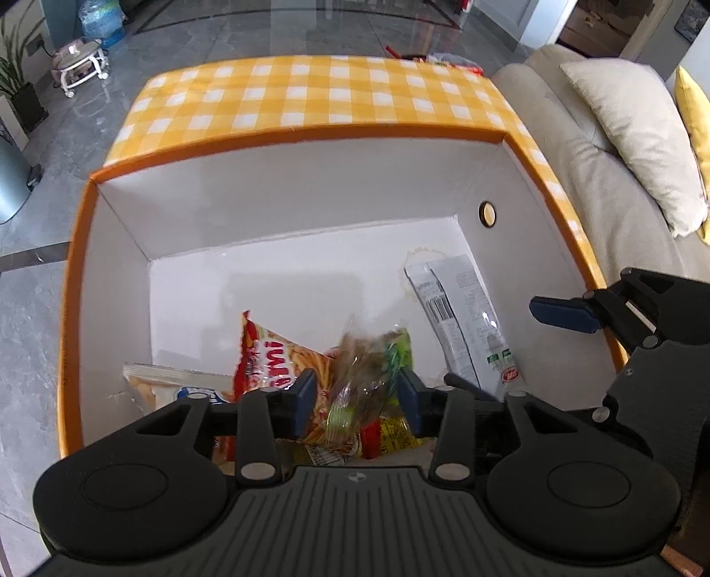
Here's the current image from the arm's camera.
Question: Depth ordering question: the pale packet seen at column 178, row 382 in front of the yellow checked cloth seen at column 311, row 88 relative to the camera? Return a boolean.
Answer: true

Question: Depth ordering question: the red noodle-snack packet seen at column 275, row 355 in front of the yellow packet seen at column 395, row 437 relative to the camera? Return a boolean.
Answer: true

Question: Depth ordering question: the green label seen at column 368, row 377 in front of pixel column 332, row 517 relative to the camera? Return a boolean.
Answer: false

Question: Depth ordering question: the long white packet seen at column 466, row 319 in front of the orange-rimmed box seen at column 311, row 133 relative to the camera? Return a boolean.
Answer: false

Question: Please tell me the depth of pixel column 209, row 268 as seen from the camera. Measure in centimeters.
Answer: I'd estimate 25.0 cm.

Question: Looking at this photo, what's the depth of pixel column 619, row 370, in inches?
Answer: 5.9 in.

